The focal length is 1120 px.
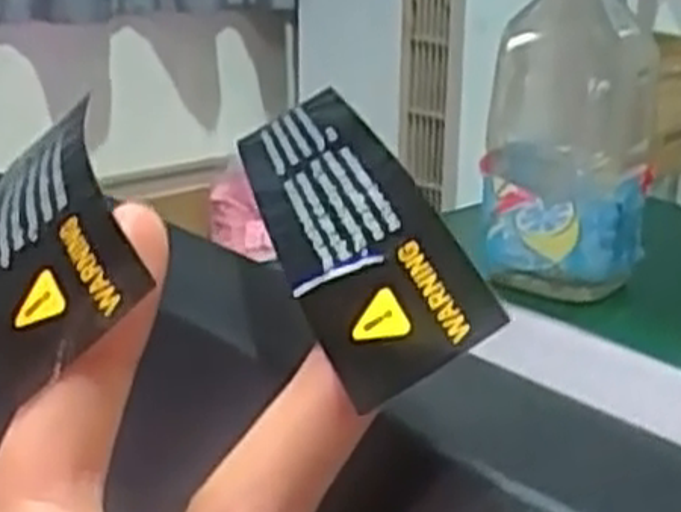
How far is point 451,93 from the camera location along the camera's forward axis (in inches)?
78.43

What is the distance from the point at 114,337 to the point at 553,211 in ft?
1.77

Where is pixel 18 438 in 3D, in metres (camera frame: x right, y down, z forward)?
(-0.042, 0.024, 0.152)

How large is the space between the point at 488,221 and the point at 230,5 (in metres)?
1.51

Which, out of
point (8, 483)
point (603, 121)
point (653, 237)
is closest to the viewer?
point (8, 483)

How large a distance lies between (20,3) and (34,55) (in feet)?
0.54

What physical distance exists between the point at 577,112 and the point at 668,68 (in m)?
1.93

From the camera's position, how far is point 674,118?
2.56 meters

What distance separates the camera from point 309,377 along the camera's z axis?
0.16m

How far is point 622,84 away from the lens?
63.4 centimetres

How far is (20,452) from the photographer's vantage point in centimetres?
15.1

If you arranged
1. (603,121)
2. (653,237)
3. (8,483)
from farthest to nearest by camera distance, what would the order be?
(653,237)
(603,121)
(8,483)

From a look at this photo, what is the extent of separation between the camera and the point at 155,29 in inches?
79.52

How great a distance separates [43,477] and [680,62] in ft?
8.21

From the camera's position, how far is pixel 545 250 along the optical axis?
68.1 cm

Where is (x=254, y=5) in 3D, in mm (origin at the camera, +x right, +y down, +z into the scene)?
(-159, -466, 2081)

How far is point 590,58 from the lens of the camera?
66.3cm

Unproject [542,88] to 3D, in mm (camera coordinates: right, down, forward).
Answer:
(128, -106, 696)

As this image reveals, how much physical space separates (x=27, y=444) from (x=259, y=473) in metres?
0.03

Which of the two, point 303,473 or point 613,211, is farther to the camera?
point 613,211

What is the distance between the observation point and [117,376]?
15.6cm

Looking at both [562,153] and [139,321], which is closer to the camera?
[139,321]

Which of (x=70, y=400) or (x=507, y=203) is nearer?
(x=70, y=400)
